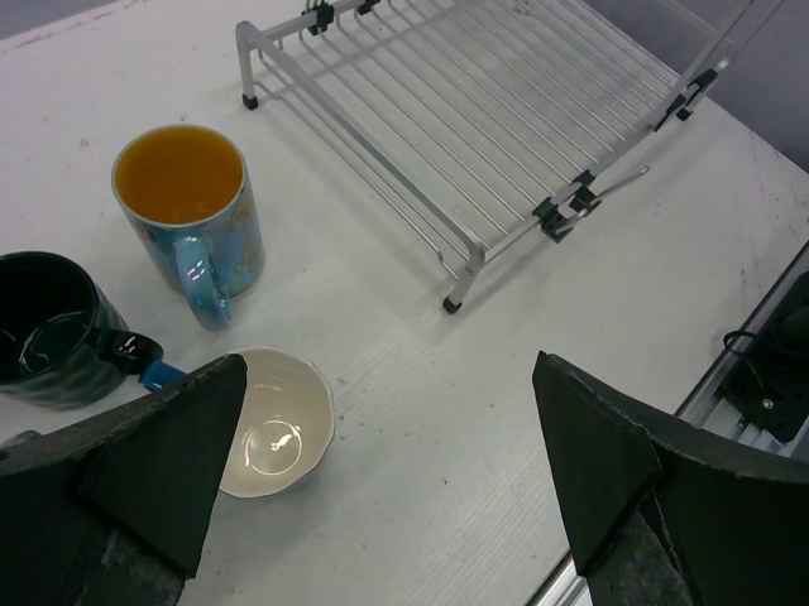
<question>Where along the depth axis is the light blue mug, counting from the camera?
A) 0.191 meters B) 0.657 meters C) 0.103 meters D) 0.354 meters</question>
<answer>D)</answer>
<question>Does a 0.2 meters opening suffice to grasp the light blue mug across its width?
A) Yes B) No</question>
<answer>A)</answer>
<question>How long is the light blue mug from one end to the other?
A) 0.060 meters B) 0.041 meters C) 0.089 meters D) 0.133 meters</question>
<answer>D)</answer>
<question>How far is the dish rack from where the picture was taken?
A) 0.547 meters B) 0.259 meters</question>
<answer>A)</answer>
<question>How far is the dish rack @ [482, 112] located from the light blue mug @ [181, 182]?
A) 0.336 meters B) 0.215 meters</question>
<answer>A)</answer>
